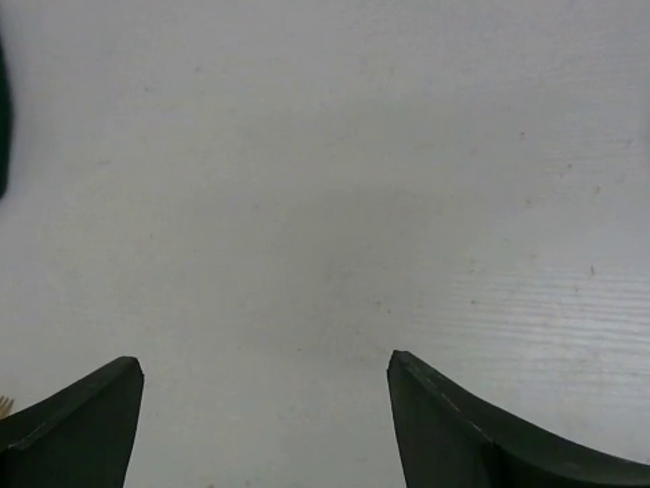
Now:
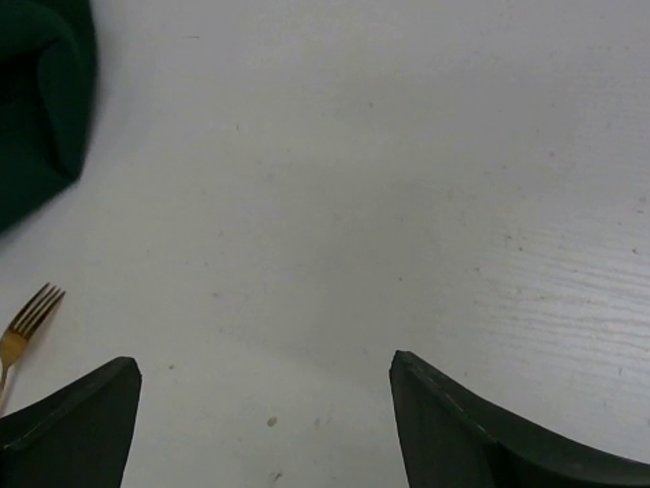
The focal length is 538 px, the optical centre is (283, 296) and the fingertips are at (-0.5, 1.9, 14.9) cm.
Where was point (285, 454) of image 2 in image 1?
out of view
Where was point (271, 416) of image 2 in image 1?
[209, 484]
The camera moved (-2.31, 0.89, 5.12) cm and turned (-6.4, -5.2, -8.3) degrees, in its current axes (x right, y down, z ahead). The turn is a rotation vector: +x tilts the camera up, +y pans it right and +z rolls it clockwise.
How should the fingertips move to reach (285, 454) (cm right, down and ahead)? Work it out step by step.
Same point in image 1: out of view, so can't triangulate
Depth by eye ~ 26.8 cm
Right of the camera = (x - centre x) * depth / focal length = (285 - 283) * 26.8 / 538 = 0.1 cm
Down from the camera = (y - centre y) * depth / focal length = (454 - 296) * 26.8 / 538 = 7.9 cm
From the fingertips = (right, down, depth) - fingertips = (0.1, 7.9, 26.8) - (-0.5, 1.9, 14.9) = (0.6, 6.0, 11.9) cm
If I closed now, would that point be between the fingertips? no
